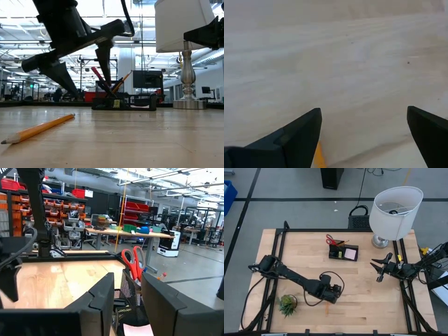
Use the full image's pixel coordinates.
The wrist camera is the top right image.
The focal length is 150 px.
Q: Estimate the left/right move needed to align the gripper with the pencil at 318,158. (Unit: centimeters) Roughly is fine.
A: left by 4 centimeters
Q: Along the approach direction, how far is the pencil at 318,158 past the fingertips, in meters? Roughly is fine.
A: 0.01 meters
